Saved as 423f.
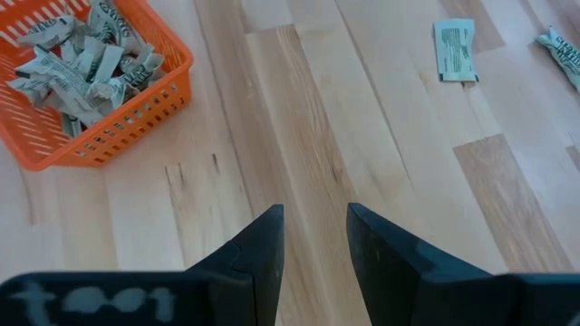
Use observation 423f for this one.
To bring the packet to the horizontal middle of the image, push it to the left.
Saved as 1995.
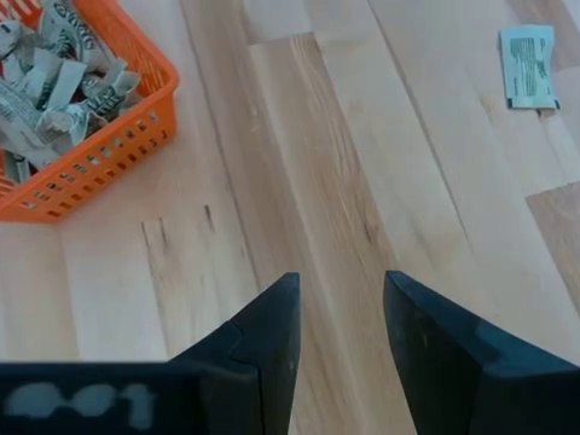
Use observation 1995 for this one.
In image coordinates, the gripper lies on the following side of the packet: left.
